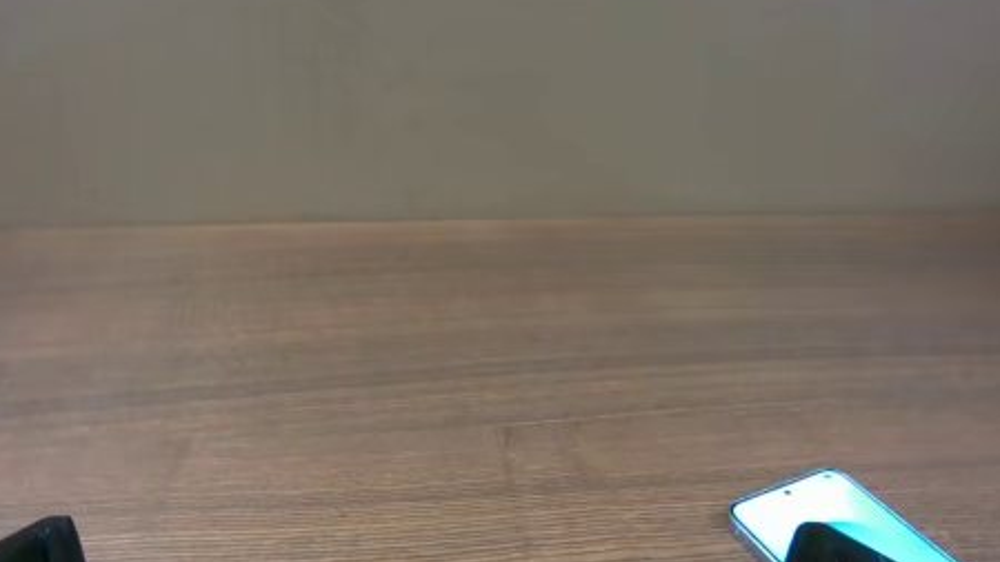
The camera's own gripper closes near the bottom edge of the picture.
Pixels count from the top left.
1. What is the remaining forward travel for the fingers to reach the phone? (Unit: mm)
It's 188 millimetres.
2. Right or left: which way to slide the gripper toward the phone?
Should be right.
